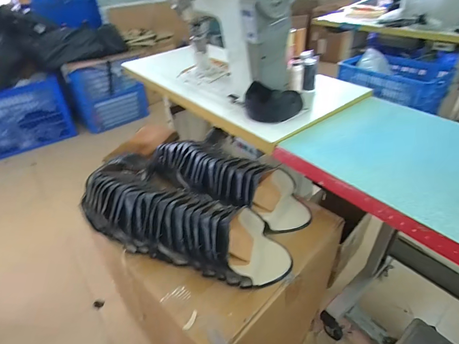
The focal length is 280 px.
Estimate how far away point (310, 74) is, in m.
1.07
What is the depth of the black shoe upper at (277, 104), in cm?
97.1
